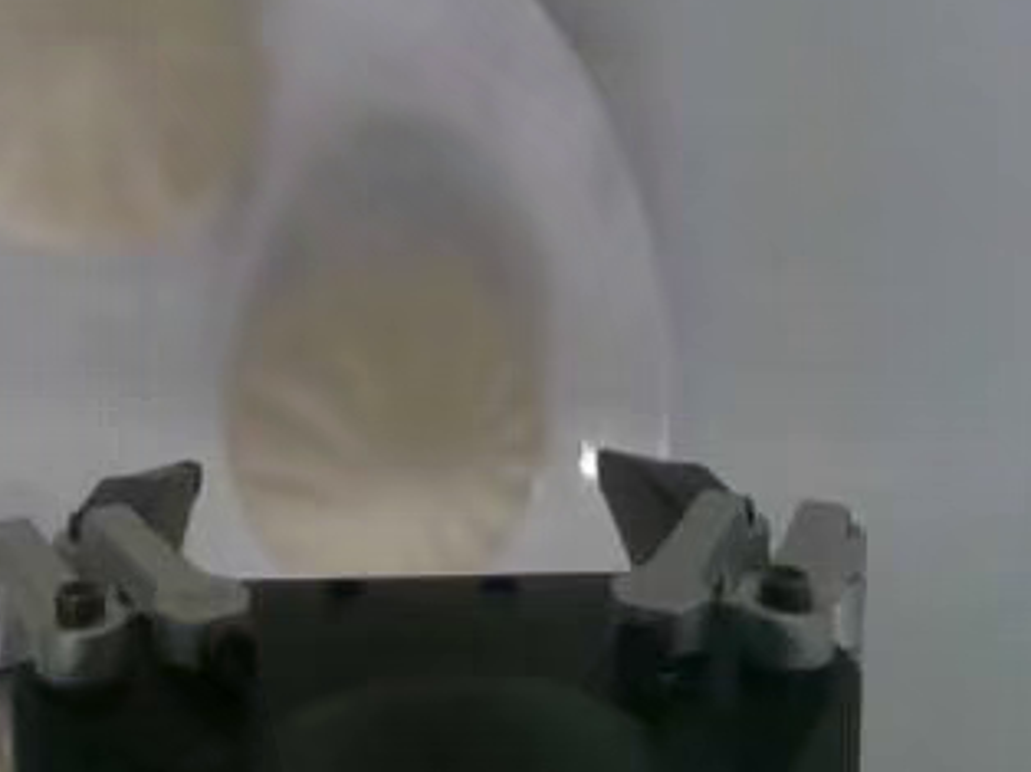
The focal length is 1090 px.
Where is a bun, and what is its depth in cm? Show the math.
Pixel: (385, 389)
Opposite edges: (230, 412), (542, 404)
Span in the image = sqrt((542 - 230)**2 + (412 - 404)**2) = 312 px
Real span ~ 8.1 cm
Distance = focal length * real span / span in the image = 1090 * 8.1 / 312 = 28.3 cm
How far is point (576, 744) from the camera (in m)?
0.13
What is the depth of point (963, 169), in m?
0.33
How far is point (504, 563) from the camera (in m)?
0.28
